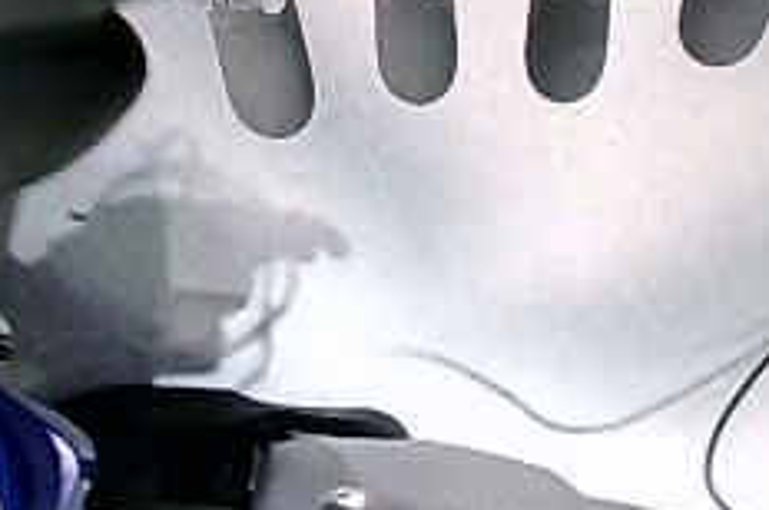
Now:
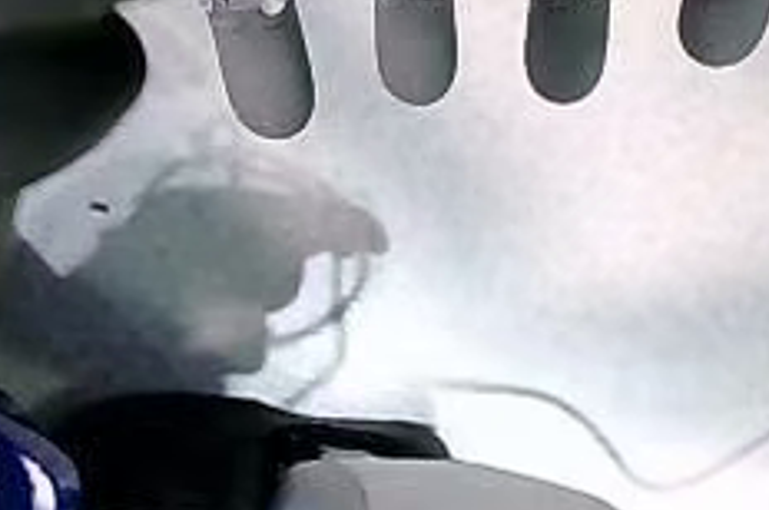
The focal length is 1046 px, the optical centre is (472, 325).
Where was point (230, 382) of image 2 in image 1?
[203, 376]
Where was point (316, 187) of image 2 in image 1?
[275, 193]
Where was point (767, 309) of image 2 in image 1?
[701, 295]
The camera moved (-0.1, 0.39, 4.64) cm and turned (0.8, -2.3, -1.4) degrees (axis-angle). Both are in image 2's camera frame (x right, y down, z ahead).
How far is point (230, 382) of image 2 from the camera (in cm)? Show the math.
Match in image 1: (203, 376)
Lens distortion: small
Corrected for the turn = (203, 376) rotated by (-0.8, 2.3, 1.4) degrees = (246, 384)
Shift in x = 246 − 230 = 16 px
Pixels from centre = 246 − 472 = -226 px
Depth = (focal length × move right − pixels from centre × move ahead) ÷ shift = (1046 × (-0.1) − (-226) × 4.64) ÷ 16 = (-104.6 − (-1048.64)) ÷ 16 = 944.04 ÷ 16 = 59.0 cm
